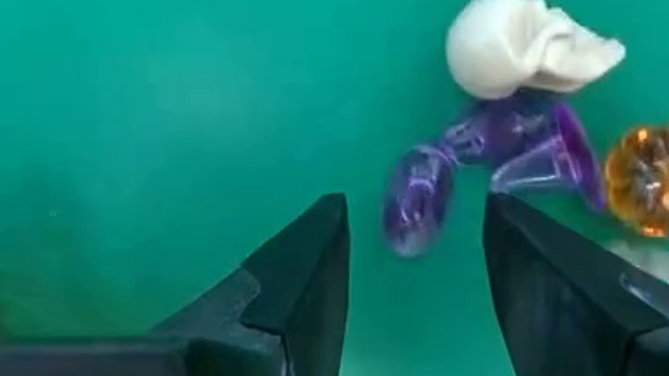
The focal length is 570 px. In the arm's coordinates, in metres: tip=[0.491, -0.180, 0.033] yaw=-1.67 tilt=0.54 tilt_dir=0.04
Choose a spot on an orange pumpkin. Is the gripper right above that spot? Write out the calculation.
Orange pumpkin: at (661, 174)
Where the gripper would land: (416, 222)
Error right in the image ≈ 0.048 m
Error up in the image ≈ 0.009 m
Image right, in the arm's axes = (cos(yaw), sin(yaw)) = (cos(-1.67), sin(-1.67)) = (-0.099, -0.995)
Image up, in the arm's axes = (-sin(yaw), cos(yaw)) = (0.995, -0.099)
Move = error right × image right + error up × image up = 0.048 × (-0.099, -0.995) + 0.009 × (0.995, -0.099) = (0.004, -0.049) m
New position = tip + move = (0.491, -0.180) + (0.004, -0.049) = (0.495, -0.229) m
Distance to move = √(0.004² + (-0.049)²) = 0.049 m
Lined up (within 0.02 m)? 0.049 ≥ 0.02, so no
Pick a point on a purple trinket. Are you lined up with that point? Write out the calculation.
Purple trinket: at (489, 144)
Where the gripper would land: (416, 222)
Error right in the image ≈ 0.015 m
Error up in the image ≈ 0.016 m
Image right, in the arm's axes = (cos(yaw), sin(yaw)) = (cos(-1.67), sin(-1.67)) = (-0.099, -0.995)
Image up, in the arm's axes = (-sin(yaw), cos(yaw)) = (0.995, -0.099)
Move = error right × image right + error up × image up = 0.015 × (-0.099, -0.995) + 0.016 × (0.995, -0.099) = (0.014, -0.017) m
New position = tip + move = (0.491, -0.180) + (0.014, -0.017) = (0.505, -0.197) m
Distance to move = √(0.014² + (-0.017)²) = 0.022 m
Lined up (within 0.02 m)? 0.022 ≥ 0.02, so no
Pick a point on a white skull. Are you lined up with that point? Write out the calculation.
White skull: at (525, 46)
Where the gripper would land: (416, 222)
Error right in the image ≈ 0.021 m
Error up in the image ≈ 0.032 m
Image right, in the arm's axes = (cos(yaw), sin(yaw)) = (cos(-1.67), sin(-1.67)) = (-0.099, -0.995)
Image up, in the arm's axes = (-sin(yaw), cos(yaw)) = (0.995, -0.099)
Move = error right × image right + error up × image up = 0.021 × (-0.099, -0.995) + 0.032 × (0.995, -0.099) = (0.030, -0.024) m
New position = tip + move = (0.491, -0.180) + (0.030, -0.024) = (0.521, -0.204) m
Distance to move = √(0.030² + (-0.024)²) = 0.038 m
Lined up (within 0.02 m)? 0.038 ≥ 0.02, so no
